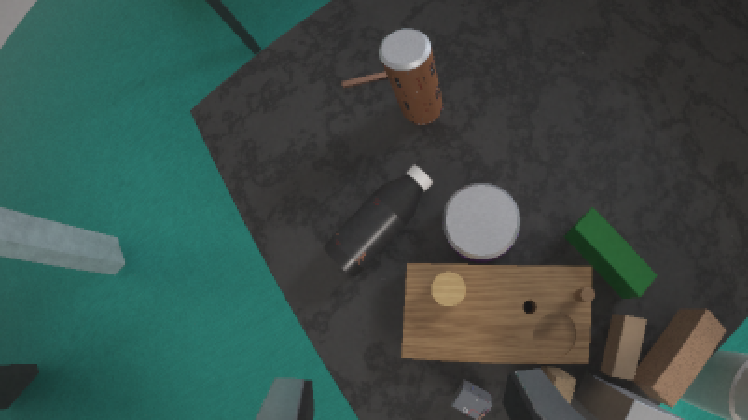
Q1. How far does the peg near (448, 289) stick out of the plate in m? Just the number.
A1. 0.025

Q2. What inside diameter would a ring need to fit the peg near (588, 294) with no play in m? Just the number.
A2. 0.014

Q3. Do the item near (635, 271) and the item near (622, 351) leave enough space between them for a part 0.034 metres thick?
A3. Nope

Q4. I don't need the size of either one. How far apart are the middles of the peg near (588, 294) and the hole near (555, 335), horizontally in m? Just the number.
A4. 0.049

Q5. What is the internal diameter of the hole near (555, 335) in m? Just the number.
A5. 0.047

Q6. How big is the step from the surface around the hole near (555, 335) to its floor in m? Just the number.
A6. 0.004

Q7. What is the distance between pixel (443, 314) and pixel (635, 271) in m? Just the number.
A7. 0.208

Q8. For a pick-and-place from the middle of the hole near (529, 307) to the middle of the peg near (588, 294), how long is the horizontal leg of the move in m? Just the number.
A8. 0.056

